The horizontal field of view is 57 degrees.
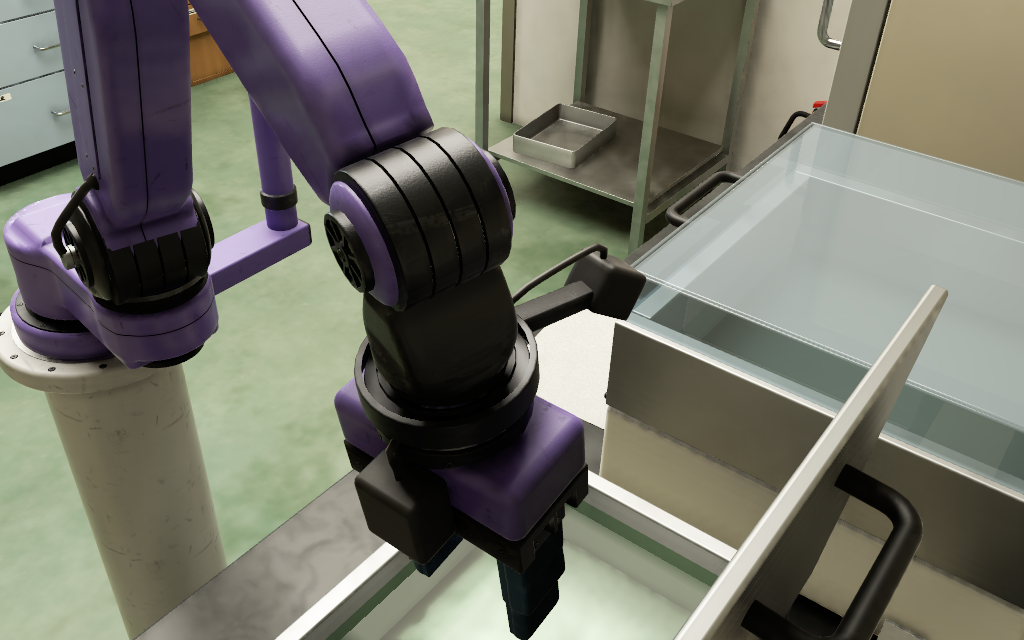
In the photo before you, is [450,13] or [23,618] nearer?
[23,618]

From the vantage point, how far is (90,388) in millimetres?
743

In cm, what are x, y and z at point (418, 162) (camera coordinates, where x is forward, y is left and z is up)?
(28.8, 2.9, 4.9)

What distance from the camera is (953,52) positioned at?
86.0cm

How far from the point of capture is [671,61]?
3009 millimetres

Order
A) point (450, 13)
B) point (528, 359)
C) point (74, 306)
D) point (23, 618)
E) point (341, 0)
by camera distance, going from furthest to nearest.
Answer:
point (450, 13), point (23, 618), point (74, 306), point (528, 359), point (341, 0)

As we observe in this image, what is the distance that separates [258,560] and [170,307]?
8.40 inches

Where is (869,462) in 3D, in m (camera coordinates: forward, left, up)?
(0.601, -0.230, -0.092)

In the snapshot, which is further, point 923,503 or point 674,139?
point 674,139

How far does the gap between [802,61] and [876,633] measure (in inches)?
93.61

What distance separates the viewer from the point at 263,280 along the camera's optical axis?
8.585 ft

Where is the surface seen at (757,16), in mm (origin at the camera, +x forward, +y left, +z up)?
(2767, -728, 900)

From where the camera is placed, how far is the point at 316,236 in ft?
9.25

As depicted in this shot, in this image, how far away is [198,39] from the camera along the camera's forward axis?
367.1 cm

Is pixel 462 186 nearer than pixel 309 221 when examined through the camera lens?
Yes

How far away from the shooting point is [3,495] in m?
1.94

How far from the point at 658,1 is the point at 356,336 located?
3.682ft

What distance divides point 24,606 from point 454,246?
1.77 metres

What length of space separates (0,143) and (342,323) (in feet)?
4.33

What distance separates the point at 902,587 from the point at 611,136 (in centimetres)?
245.5

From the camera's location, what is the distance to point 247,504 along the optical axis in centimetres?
193.7

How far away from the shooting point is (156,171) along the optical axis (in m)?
0.55

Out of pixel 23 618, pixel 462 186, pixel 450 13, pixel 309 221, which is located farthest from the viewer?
pixel 450 13
